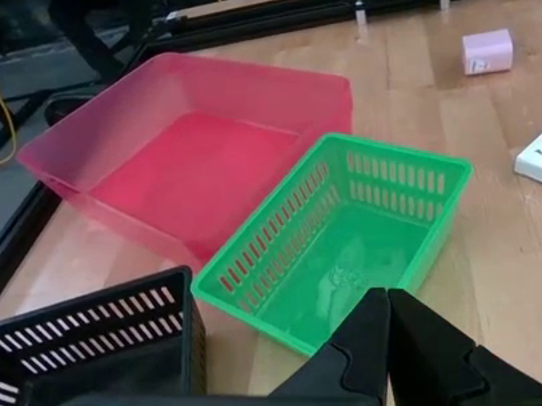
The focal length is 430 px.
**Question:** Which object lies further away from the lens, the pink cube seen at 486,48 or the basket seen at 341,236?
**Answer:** the pink cube

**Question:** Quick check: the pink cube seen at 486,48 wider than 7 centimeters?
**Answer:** no

